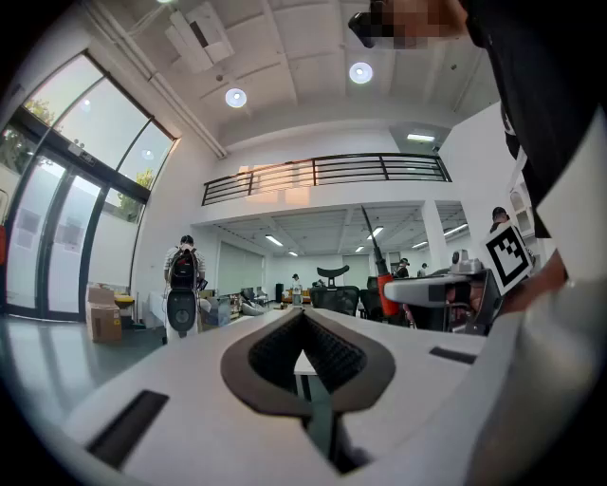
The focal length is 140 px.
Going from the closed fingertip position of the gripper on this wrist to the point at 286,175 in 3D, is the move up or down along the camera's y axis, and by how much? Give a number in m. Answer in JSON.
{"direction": "up", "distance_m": 1.602}

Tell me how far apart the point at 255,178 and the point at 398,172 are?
3.39m

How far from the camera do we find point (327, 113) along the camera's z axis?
10.694ft

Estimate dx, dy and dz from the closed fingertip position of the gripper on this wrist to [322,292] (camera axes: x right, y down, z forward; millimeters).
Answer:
(206, 491, 1335)

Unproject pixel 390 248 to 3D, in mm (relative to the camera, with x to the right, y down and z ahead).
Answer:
(4096, 333, 6076)

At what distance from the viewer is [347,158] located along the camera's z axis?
9.732 feet

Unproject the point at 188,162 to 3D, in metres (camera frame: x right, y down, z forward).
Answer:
(-3.055, -2.099, 2.945)

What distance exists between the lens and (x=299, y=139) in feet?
11.60

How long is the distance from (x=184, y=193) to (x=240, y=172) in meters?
1.59

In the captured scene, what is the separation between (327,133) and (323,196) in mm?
2371

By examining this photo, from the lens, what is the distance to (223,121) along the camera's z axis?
355.5cm

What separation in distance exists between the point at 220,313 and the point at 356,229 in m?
4.77

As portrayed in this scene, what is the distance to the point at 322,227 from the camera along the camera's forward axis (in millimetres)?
4181

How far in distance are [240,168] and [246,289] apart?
186.62 inches

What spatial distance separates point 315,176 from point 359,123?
7.553 ft

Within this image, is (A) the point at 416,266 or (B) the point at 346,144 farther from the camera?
(A) the point at 416,266

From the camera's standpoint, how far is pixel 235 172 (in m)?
3.62

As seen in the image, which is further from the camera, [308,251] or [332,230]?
[308,251]

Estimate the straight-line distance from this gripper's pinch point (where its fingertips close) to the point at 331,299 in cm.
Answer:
145.9

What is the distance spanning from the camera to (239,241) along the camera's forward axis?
5344 millimetres

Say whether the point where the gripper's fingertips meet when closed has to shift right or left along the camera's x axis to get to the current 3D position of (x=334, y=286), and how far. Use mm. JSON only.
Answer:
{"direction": "right", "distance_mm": 313}

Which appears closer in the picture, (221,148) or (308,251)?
(221,148)

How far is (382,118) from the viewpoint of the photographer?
9.643 feet

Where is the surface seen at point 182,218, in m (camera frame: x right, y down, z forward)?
(-3.001, -0.559, 2.953)

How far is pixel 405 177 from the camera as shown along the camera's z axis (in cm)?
265.5

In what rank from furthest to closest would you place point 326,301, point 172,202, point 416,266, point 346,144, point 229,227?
point 416,266
point 229,227
point 346,144
point 172,202
point 326,301

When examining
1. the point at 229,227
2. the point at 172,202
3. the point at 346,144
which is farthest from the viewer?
the point at 229,227
